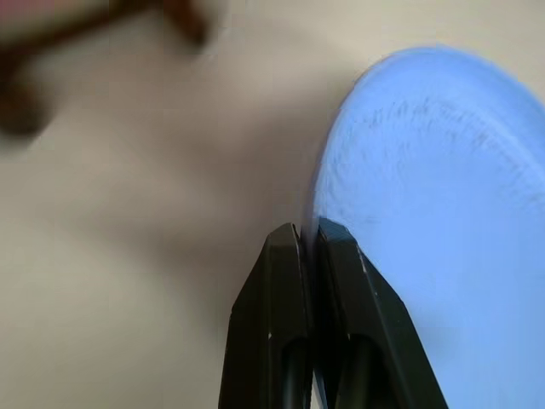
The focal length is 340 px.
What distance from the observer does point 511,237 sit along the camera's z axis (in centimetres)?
16.6

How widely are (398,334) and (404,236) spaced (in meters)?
0.075

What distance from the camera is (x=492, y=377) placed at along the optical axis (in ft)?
0.427

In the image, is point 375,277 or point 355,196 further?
point 355,196

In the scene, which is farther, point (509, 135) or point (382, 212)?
point (509, 135)

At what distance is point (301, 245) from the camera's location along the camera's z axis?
8.2 centimetres

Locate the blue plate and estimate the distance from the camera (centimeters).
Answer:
(443, 187), 14.8 centimeters

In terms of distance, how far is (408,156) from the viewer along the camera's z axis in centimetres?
14.1

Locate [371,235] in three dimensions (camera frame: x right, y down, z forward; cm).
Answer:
(3.8, 1.1, 12.1)

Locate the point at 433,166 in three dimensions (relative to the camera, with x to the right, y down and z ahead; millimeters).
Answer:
(74, -17, 149)

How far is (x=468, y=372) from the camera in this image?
0.126 m

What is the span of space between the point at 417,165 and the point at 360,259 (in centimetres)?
8.8

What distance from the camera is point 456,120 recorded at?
0.526 feet

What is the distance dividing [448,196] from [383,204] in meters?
0.042

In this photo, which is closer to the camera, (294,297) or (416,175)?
(294,297)

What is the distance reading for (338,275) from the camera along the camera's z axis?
69 mm

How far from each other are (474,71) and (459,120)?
2.4cm

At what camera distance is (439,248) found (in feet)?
0.450
